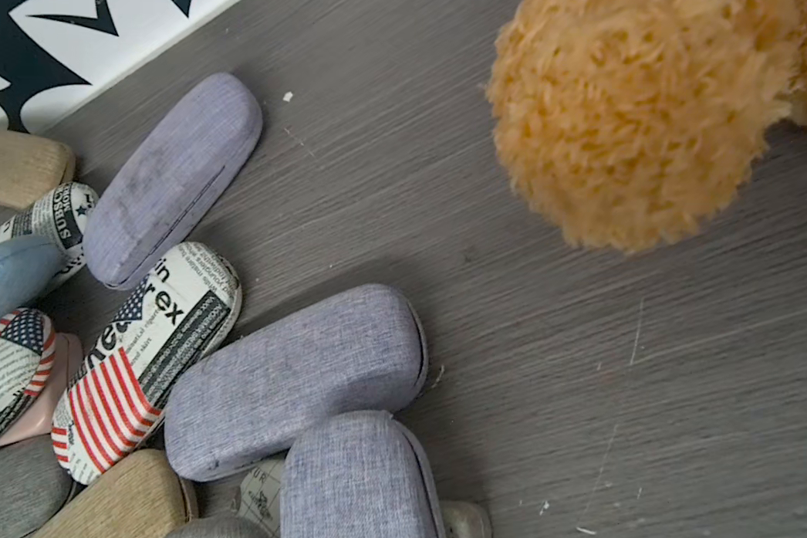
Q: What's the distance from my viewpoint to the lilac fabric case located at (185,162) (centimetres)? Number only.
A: 33.2
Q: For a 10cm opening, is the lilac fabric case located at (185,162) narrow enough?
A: yes
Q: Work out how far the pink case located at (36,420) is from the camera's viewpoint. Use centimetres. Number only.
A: 32.5
